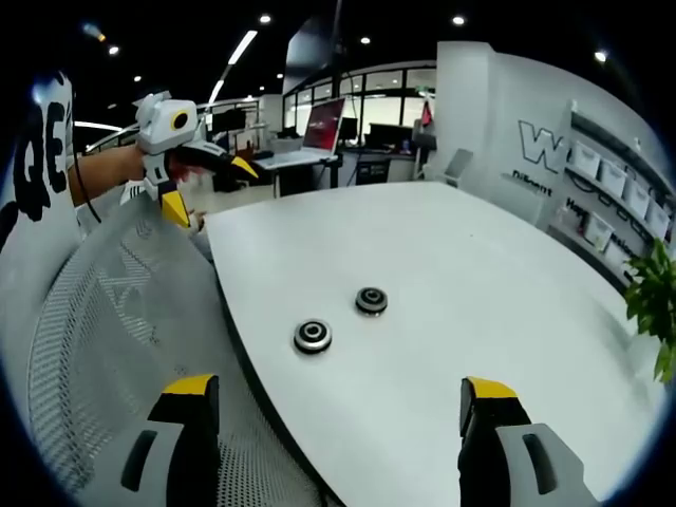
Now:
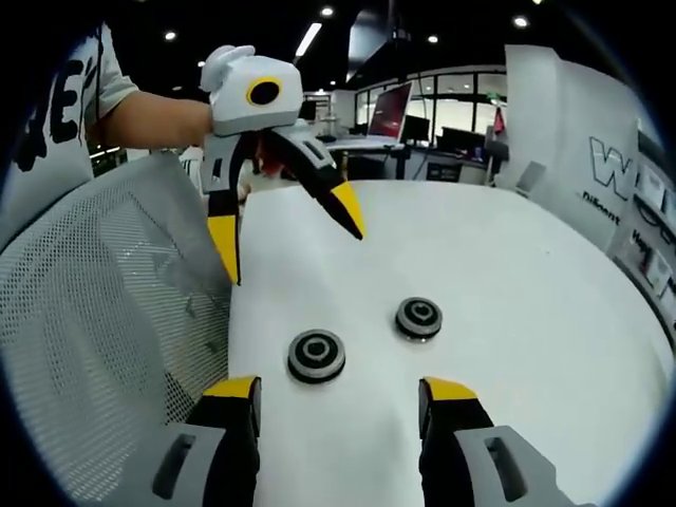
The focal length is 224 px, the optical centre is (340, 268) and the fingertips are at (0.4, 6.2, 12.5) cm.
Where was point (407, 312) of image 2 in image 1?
[362, 297]
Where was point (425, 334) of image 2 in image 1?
[377, 310]
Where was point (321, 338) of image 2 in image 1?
[315, 324]
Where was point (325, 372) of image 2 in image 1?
[321, 344]
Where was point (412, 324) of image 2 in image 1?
[367, 305]
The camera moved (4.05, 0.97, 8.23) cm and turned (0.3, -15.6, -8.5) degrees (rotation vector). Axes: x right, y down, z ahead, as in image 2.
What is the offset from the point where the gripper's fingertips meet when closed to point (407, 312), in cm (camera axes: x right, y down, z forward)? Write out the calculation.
In image 1: (362, 297)
Lens distortion: too large to triangulate
Depth by eye: about 18.7 cm
Right of the camera: about 5.8 cm
Down from the camera: about 3.8 cm
From the fingertips = (right, down, depth) - fingertips = (5.8, 3.8, 18.7) - (0.4, 6.2, 12.5) = (5.4, -2.4, 6.2) cm
If I closed now, would that point be between the fingertips? no
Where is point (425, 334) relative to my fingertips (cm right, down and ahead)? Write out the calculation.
In image 1: (377, 310)
Lens distortion: too large to triangulate
Depth by eye: about 17.2 cm
Right of the camera: about 7.1 cm
Down from the camera: about 5.5 cm
From the fingertips = (right, down, depth) - fingertips = (7.1, 5.5, 17.2) - (0.4, 6.2, 12.5) = (6.7, -0.7, 4.7) cm
If I closed now, would that point be between the fingertips? no
